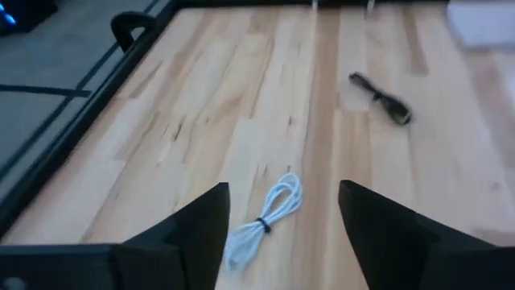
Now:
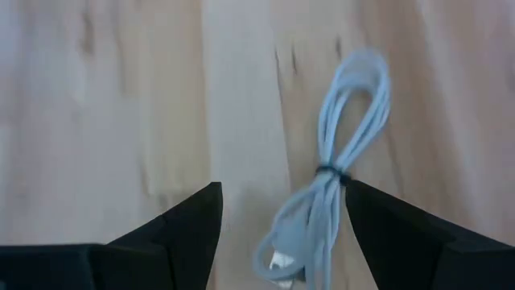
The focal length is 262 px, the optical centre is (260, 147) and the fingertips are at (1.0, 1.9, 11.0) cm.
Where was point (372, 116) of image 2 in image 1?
[288, 202]
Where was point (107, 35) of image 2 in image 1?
[186, 135]
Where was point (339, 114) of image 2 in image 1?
[275, 196]
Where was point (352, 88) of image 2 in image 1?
[285, 187]
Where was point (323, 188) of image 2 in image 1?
[254, 227]
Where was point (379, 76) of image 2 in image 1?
[297, 185]
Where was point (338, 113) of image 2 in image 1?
[275, 195]
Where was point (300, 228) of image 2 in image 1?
[237, 241]
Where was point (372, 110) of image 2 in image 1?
[288, 199]
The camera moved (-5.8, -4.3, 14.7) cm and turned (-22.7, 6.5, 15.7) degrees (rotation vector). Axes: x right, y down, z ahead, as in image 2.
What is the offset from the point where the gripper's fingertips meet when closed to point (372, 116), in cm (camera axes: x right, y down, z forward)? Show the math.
Same point in image 1: (288, 202)
Lens distortion: small
With the camera's turn undone = (288, 202) rotated by (22.7, -6.5, -15.7) degrees = (258, 92)
Disparity in x = 258 - 372 = -114 px
Pixels from centre = 258 - 260 = -2 px
Depth = (focal length · move right - pixels from centre · move ahead) / disparity = (262 · (-5.8) - (-2) · 14.7) / (-114) = (-1519.6 - (-29.4)) / (-114) = -1490.2 / (-114) = 13.1 cm
Right of the camera = (x - centre x) · depth / focal length = (372 - 260) · 13.1 / 262 = 5.6 cm
Down from the camera = (y - centre y) · depth / focal length = (116 - 147) · 13.1 / 262 = -1.5 cm
From the fingertips = (right, down, depth) - fingertips = (5.6, -1.5, 13.1) - (1.0, 1.9, 11.0) = (4.6, -3.4, 2.1) cm
Between the fingers? no
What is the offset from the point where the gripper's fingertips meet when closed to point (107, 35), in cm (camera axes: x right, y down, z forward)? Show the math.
Same point in image 1: (186, 135)
Lens distortion: small, but the shift is too small to rely on once the turn is undone
Estimated depth ≈ 17.6 cm
Right of the camera ≈ -10.4 cm
Down from the camera ≈ -7.7 cm
From the fingertips = (right, down, depth) - fingertips = (-10.4, -7.7, 17.6) - (1.0, 1.9, 11.0) = (-11.4, -9.6, 6.6) cm
Between the fingers? no
